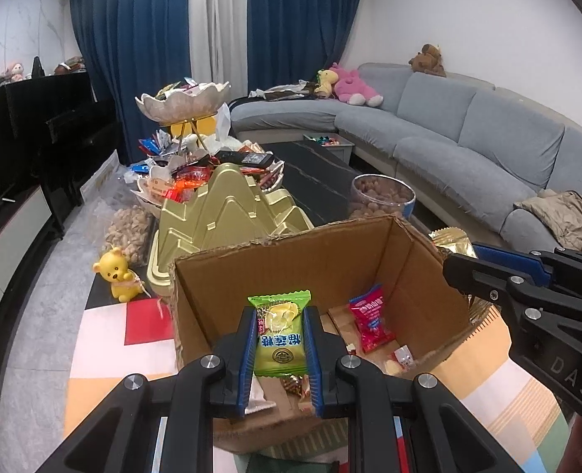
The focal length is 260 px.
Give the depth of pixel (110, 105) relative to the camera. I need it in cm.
Maybe 171.6 cm.

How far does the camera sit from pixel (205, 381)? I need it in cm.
Approximately 6.7 cm.

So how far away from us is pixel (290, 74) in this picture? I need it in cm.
About 225.2 cm from the camera.

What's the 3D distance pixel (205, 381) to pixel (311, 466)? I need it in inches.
It comes to 8.4 in.

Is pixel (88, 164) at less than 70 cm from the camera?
no

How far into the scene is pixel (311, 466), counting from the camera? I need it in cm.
The depth is 17.1 cm.

